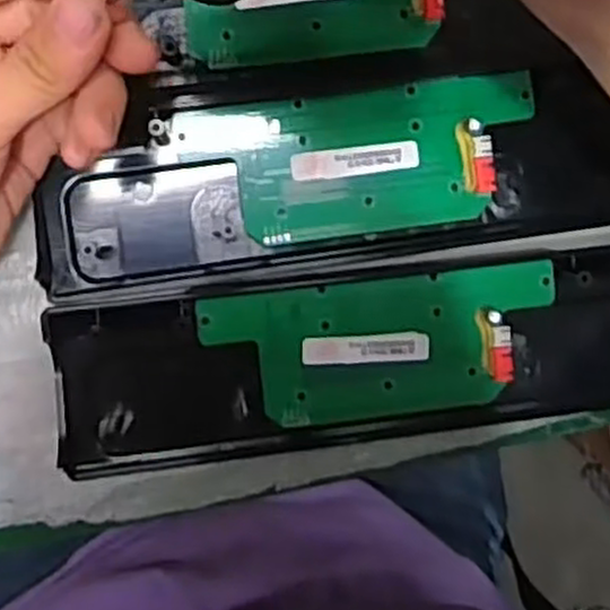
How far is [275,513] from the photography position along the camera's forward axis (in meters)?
0.486

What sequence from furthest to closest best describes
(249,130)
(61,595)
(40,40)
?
(61,595) → (249,130) → (40,40)

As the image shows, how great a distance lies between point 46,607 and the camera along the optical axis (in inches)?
18.62

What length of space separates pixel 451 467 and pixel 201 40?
333 millimetres

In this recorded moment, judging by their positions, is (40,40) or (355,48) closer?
(40,40)

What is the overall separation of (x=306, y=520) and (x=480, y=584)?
0.110 m

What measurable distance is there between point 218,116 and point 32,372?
11.9 centimetres

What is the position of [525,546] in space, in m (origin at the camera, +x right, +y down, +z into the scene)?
(0.303, 0.328, 1.198)

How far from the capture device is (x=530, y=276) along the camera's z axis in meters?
0.331

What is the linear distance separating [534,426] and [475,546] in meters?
0.226

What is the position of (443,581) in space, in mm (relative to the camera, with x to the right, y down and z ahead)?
(77, 153, 489)

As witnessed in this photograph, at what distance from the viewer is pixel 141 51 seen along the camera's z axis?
0.783ft

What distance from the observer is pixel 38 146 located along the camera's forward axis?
0.273 metres

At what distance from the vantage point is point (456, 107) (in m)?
0.319

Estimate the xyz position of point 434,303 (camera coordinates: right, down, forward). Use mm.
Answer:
(50, -1, 329)

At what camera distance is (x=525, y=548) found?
1.193 metres

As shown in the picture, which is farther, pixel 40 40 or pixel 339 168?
pixel 339 168

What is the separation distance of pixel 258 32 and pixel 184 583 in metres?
0.276

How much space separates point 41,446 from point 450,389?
15.9 centimetres

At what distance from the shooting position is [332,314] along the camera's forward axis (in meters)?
0.326

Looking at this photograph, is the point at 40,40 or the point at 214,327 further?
the point at 214,327

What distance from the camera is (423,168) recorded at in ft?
1.058

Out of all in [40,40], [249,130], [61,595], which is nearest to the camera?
[40,40]
